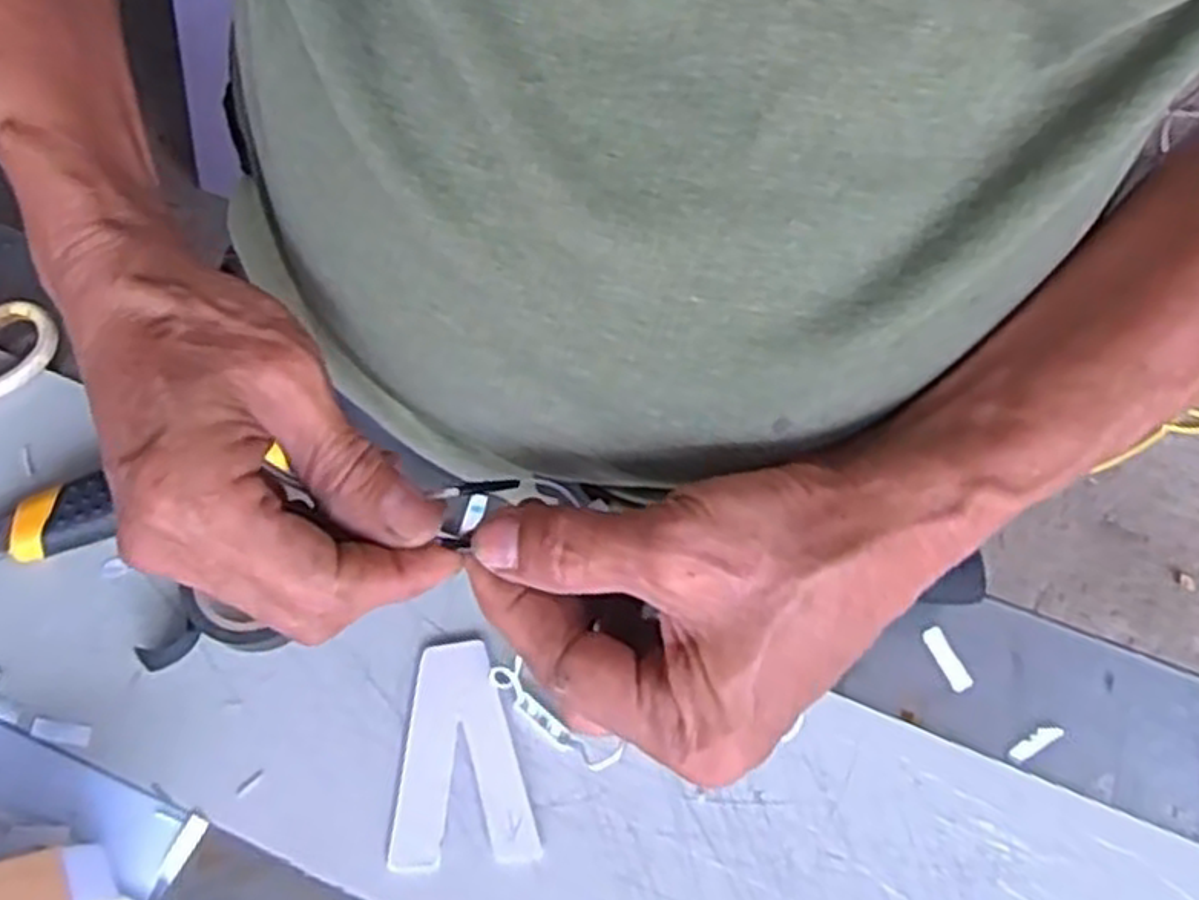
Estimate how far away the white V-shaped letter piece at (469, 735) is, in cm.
40.1
